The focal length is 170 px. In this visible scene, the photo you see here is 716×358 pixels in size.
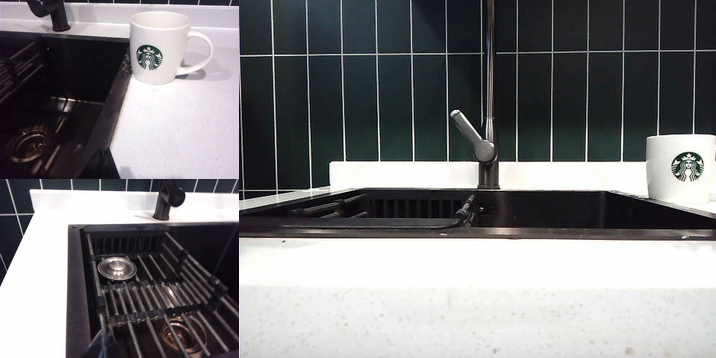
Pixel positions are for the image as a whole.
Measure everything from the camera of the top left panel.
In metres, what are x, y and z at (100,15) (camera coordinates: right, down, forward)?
(-0.063, -0.220, 0.508)

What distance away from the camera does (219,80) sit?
10.94 inches

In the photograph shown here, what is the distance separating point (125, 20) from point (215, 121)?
39.2cm

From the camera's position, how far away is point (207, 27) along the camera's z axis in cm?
46.9

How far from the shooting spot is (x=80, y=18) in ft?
1.728

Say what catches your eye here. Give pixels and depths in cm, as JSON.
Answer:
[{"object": "drain", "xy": [28, 143], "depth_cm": 45.1}, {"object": "mug", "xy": [159, 49], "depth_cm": 23.0}]

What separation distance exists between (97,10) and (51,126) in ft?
1.175

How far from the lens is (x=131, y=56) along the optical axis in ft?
0.883

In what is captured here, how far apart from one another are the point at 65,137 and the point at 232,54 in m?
0.428

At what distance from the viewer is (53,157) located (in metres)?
0.398

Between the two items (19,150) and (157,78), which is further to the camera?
(19,150)

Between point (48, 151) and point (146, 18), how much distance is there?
369mm

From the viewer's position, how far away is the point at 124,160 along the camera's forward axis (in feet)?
0.570

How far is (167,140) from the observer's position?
192 millimetres

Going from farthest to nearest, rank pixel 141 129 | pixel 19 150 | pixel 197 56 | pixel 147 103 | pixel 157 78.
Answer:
pixel 19 150
pixel 197 56
pixel 157 78
pixel 147 103
pixel 141 129

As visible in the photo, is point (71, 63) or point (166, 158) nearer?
point (166, 158)

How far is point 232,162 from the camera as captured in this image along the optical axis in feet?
0.552

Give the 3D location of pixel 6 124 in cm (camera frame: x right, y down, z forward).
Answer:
(-32.2, 10.1, 47.7)
